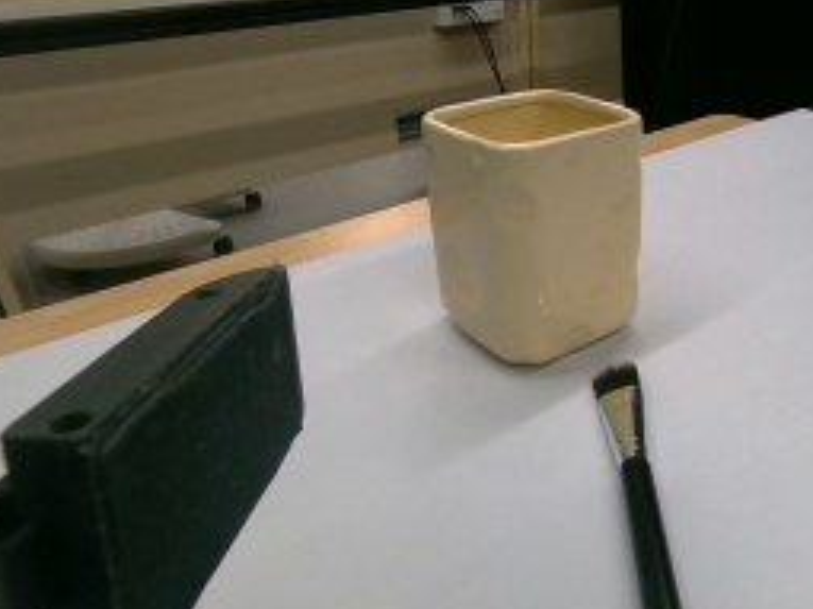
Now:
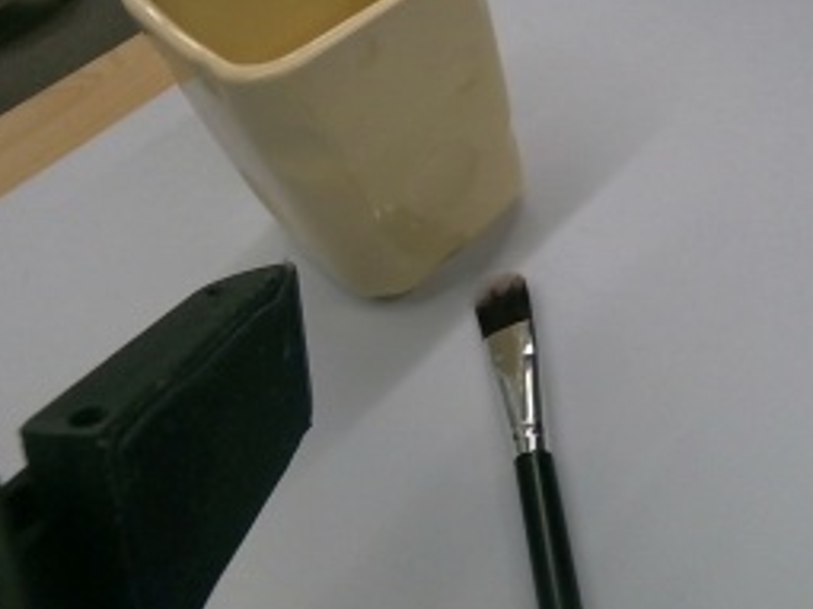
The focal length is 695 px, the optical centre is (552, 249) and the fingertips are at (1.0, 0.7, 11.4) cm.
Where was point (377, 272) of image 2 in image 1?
[522, 338]
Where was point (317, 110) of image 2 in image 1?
[536, 181]
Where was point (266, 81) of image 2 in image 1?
[514, 150]
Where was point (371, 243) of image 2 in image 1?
[526, 306]
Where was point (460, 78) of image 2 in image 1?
[616, 198]
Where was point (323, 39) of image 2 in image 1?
[550, 139]
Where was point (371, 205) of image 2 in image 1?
[539, 271]
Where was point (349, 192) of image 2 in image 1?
[529, 249]
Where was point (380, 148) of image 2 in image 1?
[559, 226]
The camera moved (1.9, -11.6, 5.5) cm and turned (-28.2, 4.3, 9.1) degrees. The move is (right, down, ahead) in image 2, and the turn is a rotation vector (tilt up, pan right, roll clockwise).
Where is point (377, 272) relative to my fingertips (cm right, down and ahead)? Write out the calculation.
In image 1: (522, 338)
Lens distortion: small
Corrected for the turn = (522, 338) rotated by (28.2, -4.3, -9.1) degrees = (452, -7)
Parallax in y = -7 - 272 = -279 px
Pixels from centre = -7 - 249 = -256 px
Depth = (focal length * move down - pixels from centre * move ahead) / parallax = (695 * (-11.6) - (-256) * 5.5) / (-279) = (-8062 - (-1408)) / (-279) = -6654 / (-279) = 23.8 cm
Right of the camera = (x - centre x) * depth / focal length = (377 - 552) * 23.8 / 695 = -6.0 cm
Down from the camera = (y - centre y) * depth / focal length = (272 - 249) * 23.8 / 695 = 0.8 cm
Offset = (right, down, depth) - fingertips = (-6.0, 0.8, 23.8) - (1.0, 0.7, 11.4) = (-7.0, 0.1, 12.4) cm
Is that point where the fingertips would close? no
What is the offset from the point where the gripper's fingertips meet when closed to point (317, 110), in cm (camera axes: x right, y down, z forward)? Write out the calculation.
In image 1: (536, 181)
Lens distortion: small
Corrected for the turn = (536, 181) rotated by (28.2, -4.3, -9.1) degrees = (430, -207)
Parallax in y = -207 - 110 = -317 px
Pixels from centre = -207 - 249 = -456 px
Depth = (focal length * move down - pixels from centre * move ahead) / parallax = (695 * (-11.6) - (-456) * 5.5) / (-317) = (-8062 - (-2508)) / (-317) = -5554 / (-317) = 17.5 cm
Right of the camera = (x - centre x) * depth / focal length = (317 - 552) * 17.5 / 695 = -5.9 cm
Down from the camera = (y - centre y) * depth / focal length = (110 - 249) * 17.5 / 695 = -3.5 cm
Offset = (right, down, depth) - fingertips = (-5.9, -3.5, 17.5) - (1.0, 0.7, 11.4) = (-6.9, -4.2, 6.1) cm
Is that point where the fingertips would close? no
